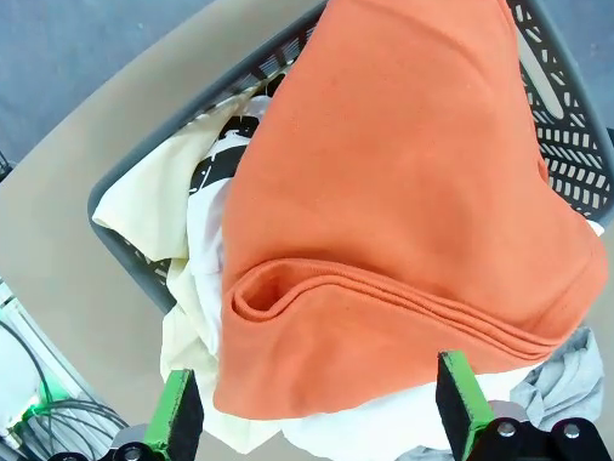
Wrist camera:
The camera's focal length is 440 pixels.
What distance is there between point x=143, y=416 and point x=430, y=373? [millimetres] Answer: The vector from point x=143, y=416 to point x=430, y=373 has a length of 366 millimeters.
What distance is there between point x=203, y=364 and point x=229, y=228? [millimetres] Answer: The vector from point x=203, y=364 to point x=229, y=228 has a length of 112 millimeters.
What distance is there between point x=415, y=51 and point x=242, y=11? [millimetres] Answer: The vector from point x=415, y=51 to point x=242, y=11 has a length of 210 millimeters.
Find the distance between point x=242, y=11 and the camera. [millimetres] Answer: From where the picture was taken, point x=242, y=11 is about 324 millimeters away.
